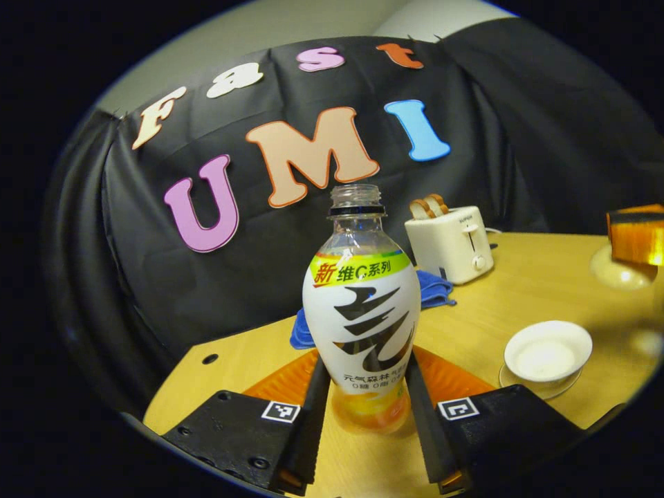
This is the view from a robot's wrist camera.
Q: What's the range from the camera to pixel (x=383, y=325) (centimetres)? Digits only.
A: 8.7
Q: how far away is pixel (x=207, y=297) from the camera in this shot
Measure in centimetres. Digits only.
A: 63.1
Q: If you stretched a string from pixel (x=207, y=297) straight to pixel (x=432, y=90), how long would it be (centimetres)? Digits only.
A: 122.6
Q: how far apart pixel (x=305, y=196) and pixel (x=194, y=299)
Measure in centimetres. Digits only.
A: 52.5
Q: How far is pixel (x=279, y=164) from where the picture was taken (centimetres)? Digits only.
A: 62.5
